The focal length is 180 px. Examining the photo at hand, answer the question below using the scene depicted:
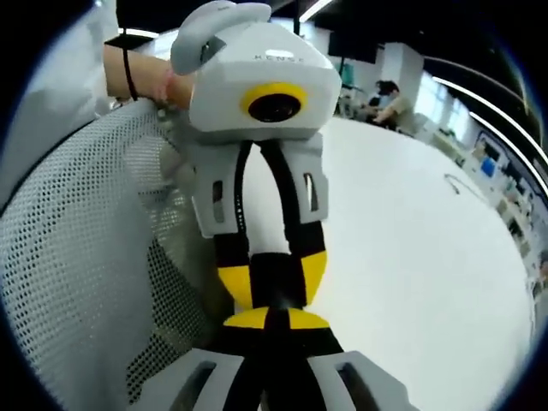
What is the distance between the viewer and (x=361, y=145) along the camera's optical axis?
0.423m

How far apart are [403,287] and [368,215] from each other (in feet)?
0.359

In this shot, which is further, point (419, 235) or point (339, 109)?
point (339, 109)

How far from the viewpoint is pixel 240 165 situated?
111 millimetres

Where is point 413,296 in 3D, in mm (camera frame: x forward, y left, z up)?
(142, -152, -84)

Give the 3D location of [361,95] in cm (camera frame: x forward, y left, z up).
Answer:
(153.4, -99.1, 142.4)

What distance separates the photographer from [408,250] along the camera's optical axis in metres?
0.186

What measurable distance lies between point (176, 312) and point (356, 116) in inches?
95.65

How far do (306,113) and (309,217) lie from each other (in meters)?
0.064

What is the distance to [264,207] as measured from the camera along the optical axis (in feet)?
0.724

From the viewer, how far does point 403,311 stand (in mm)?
132

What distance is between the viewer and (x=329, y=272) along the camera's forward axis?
6.46 inches

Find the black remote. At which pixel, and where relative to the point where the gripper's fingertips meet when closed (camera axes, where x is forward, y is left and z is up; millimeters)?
(274, 272), offset (3, 12, 16)

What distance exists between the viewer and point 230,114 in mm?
68

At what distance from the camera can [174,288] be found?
148mm

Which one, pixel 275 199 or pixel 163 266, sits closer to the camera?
pixel 163 266

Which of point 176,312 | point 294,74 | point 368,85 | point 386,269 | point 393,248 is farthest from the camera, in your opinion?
point 368,85

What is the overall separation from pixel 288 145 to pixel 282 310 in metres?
0.101
